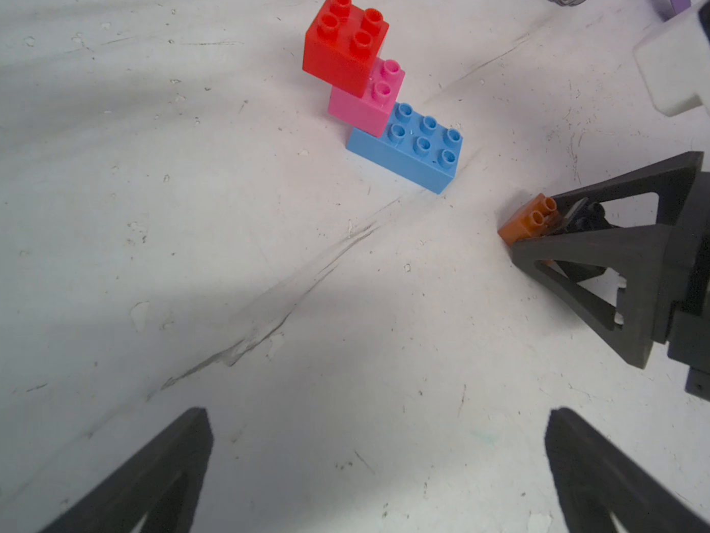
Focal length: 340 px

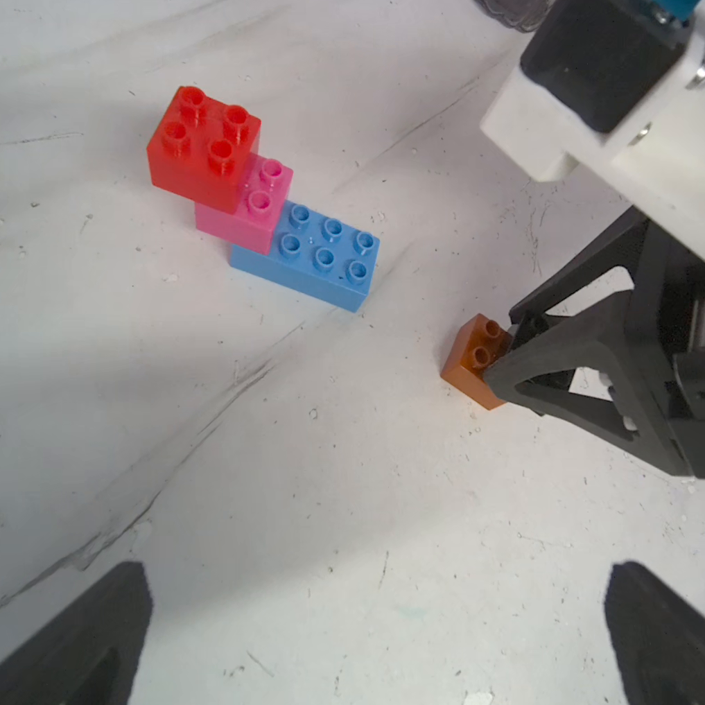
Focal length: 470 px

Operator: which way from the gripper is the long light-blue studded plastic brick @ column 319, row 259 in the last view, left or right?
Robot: Left
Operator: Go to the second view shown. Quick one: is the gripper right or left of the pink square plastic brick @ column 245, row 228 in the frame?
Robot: Right
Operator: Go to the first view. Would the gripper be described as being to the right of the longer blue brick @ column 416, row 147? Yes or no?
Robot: No
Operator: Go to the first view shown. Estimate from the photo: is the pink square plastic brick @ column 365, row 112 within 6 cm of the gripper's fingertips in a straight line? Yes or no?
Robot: No
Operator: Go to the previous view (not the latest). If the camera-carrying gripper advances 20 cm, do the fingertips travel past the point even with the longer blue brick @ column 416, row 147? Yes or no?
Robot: Yes
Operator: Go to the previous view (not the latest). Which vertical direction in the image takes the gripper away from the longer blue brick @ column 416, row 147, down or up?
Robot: Down
